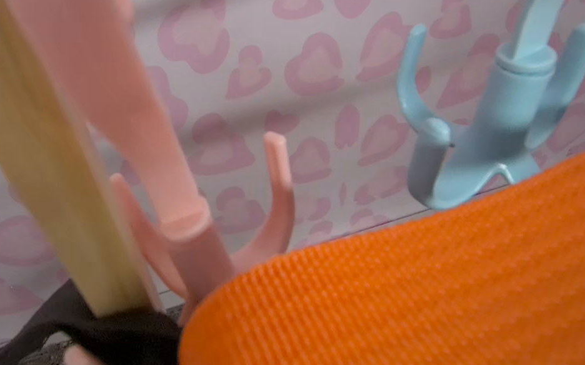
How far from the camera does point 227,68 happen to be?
1.182 feet

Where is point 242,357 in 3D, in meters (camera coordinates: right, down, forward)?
(-0.009, 0.028, 0.074)

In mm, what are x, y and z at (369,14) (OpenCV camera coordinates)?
(65, -142, 383)

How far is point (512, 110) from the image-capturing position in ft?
0.49

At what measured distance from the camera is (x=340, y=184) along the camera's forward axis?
518 mm

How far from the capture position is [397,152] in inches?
20.40

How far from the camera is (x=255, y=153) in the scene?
1.437 feet

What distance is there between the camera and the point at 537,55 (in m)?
0.14

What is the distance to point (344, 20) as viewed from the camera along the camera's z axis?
0.38 meters

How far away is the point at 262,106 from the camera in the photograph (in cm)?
40.2

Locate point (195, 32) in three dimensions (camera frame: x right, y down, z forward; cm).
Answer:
(-8.1, -11.5, 32.7)

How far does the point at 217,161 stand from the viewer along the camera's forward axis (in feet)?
1.39
